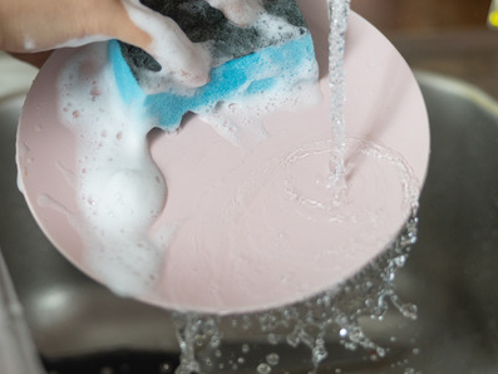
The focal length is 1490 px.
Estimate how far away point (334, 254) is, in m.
0.746
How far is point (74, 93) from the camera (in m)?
0.780
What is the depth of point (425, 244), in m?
0.898
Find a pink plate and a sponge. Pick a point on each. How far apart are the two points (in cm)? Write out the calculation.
Pink plate: at (251, 181), depth ≈ 77.8 cm
Sponge: at (227, 52), depth ≈ 75.8 cm
Offset across the image ≈ 6.8 cm
Depth offset = 77.8 − 75.8 = 2.0 cm
Straight-line distance = √(offset across the image² + depth offset²) = √(6.8² + 2.0²) = 7.1 cm
